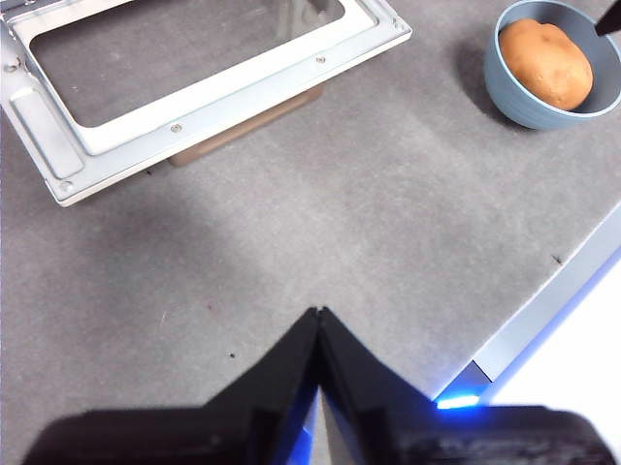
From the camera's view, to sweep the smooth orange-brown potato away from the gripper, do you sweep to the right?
yes

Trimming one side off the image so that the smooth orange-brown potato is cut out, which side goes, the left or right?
right

